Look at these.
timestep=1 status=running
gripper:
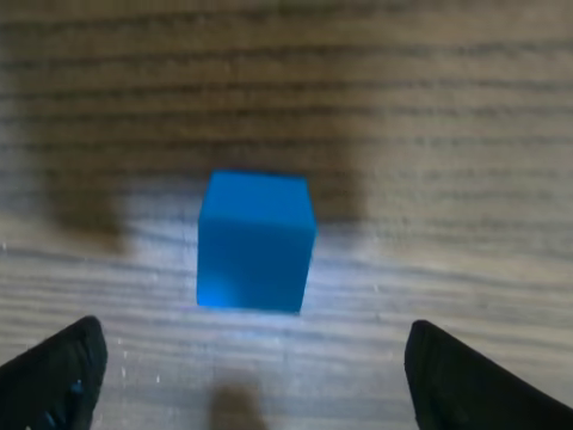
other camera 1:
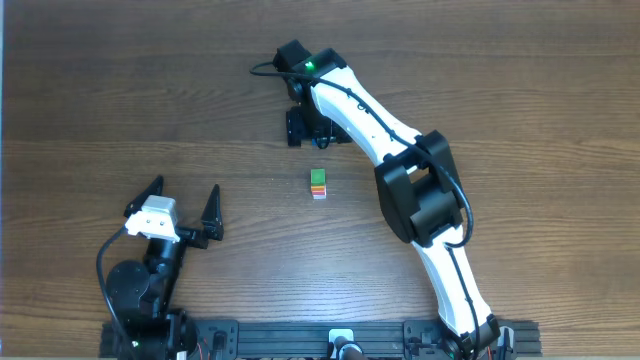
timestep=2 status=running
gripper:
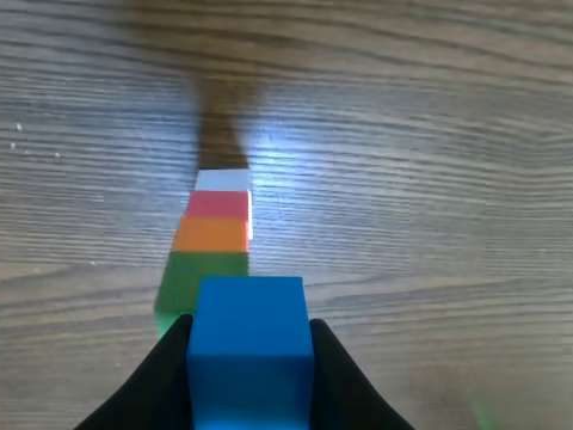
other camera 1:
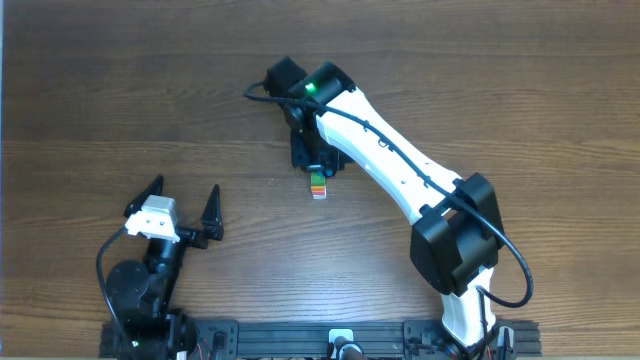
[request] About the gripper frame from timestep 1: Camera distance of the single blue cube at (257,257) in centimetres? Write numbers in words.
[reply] nine centimetres
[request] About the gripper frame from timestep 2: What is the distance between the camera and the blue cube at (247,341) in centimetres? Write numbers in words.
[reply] eight centimetres
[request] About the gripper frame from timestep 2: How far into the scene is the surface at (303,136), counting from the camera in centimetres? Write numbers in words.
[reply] nineteen centimetres
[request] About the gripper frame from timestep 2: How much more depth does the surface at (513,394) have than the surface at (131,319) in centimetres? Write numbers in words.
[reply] seven centimetres
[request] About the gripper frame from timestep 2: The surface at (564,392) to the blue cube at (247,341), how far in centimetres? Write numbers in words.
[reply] thirty-three centimetres
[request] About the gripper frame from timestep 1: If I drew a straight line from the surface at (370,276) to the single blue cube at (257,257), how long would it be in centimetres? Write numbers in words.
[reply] five centimetres
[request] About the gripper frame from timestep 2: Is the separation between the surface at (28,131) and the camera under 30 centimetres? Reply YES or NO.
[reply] YES
